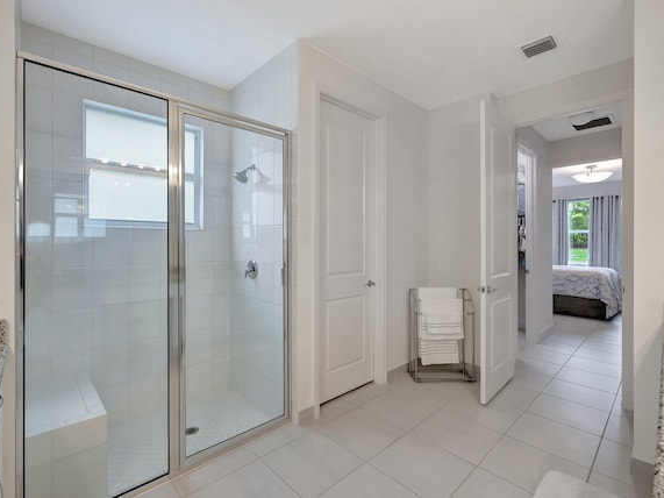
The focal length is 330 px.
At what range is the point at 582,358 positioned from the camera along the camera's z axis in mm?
3536

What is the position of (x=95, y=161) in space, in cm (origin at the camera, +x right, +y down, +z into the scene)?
(-142, -53, 191)

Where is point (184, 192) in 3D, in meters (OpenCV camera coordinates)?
(-0.87, -0.33, 1.90)

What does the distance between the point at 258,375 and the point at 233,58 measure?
2.34m

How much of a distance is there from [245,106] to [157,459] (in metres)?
2.52

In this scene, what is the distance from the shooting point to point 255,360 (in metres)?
2.43

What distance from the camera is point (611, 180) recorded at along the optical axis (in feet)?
23.6

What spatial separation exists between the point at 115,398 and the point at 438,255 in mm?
2886

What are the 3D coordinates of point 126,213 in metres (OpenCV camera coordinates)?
(-1.29, -0.22, 2.00)

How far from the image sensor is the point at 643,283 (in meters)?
1.71

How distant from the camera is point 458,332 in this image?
116 inches

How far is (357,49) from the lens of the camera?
232cm

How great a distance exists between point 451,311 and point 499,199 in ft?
3.38

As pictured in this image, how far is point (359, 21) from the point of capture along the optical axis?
2.02 m

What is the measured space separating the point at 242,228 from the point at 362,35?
1.54 metres

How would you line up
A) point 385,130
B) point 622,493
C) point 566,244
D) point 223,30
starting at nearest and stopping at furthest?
point 622,493 → point 223,30 → point 385,130 → point 566,244

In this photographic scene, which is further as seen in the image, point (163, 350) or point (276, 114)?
point (276, 114)

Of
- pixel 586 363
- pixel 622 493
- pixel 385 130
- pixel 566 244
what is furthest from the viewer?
pixel 566 244

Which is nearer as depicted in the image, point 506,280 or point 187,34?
point 187,34

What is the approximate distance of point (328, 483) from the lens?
167 centimetres

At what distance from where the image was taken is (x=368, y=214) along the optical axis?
2.85 meters

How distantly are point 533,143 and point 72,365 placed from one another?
4917 millimetres
